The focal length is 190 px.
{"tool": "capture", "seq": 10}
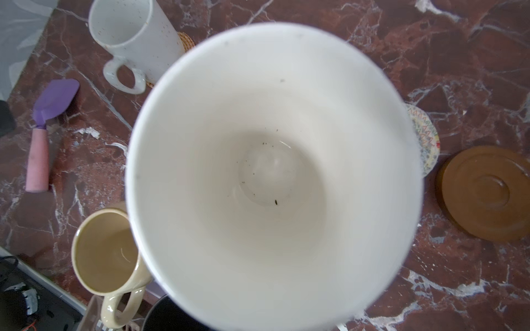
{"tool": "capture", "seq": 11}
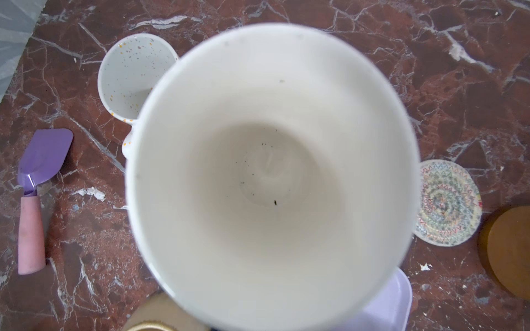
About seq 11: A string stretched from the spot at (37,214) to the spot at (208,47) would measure 0.386 m.
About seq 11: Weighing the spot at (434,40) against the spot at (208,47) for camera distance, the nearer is the spot at (208,47).
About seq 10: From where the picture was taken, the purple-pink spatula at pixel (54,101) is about 0.334 m away.
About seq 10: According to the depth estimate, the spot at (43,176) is 0.323 m from the camera.
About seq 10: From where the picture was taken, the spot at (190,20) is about 0.341 m away.
